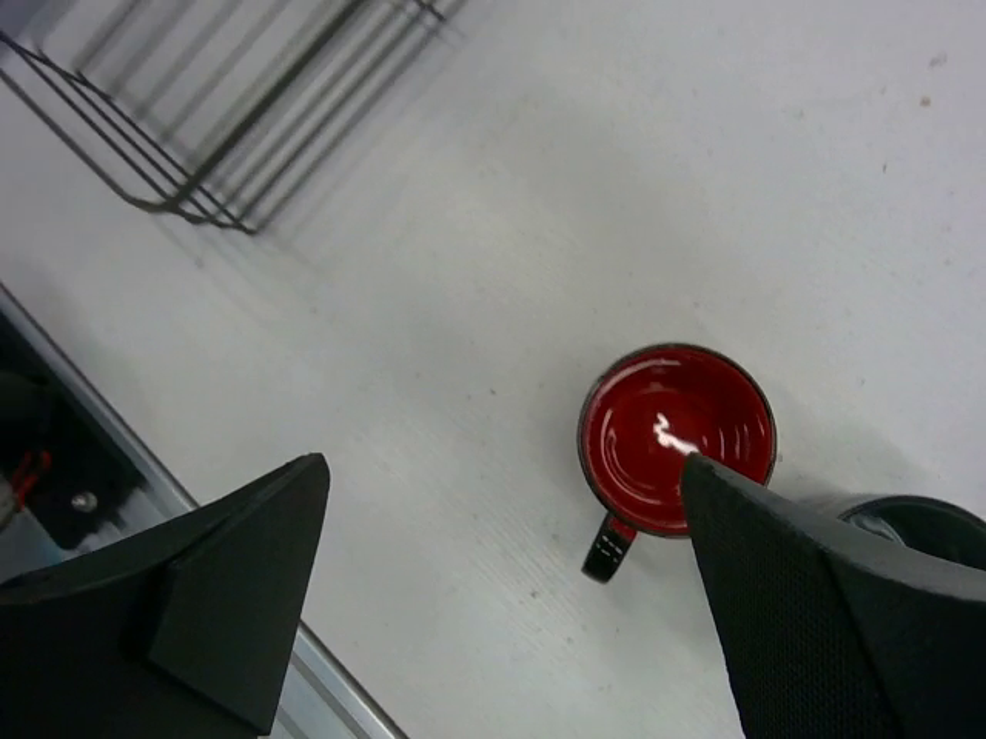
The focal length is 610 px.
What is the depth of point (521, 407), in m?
0.372
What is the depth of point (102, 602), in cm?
6.9
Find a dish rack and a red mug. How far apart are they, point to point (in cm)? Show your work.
Dish rack: pixel (207, 108), depth ≈ 43.8 cm
Red mug: pixel (672, 401), depth ≈ 34.9 cm
Difference across the image ≈ 37.8 cm
Depth difference = 43.8 - 34.9 = 8.9 cm
Straight-line distance = sqrt(difference across the image^2 + depth difference^2) = sqrt(37.8^2 + 8.9^2) = 38.8 cm
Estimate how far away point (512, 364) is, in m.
0.377
